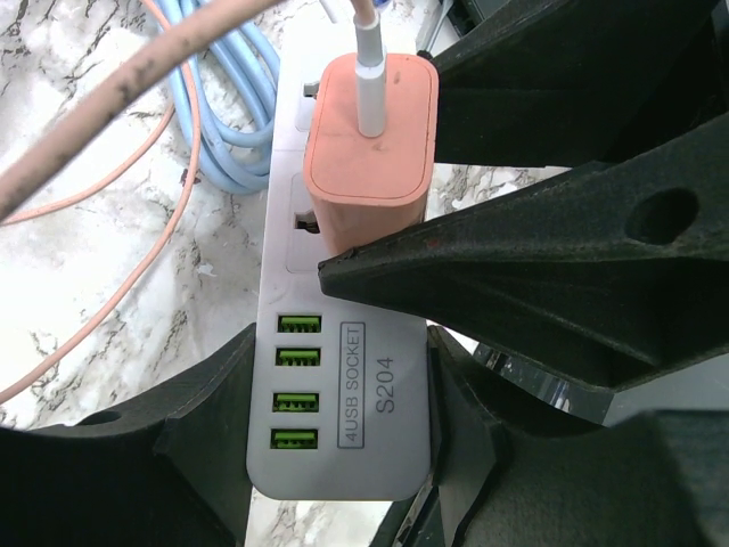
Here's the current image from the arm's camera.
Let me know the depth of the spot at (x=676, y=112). 10.3 cm
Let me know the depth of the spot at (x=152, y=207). 21.3 cm
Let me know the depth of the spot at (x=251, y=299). 23.6 cm
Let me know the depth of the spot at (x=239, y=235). 23.3 cm
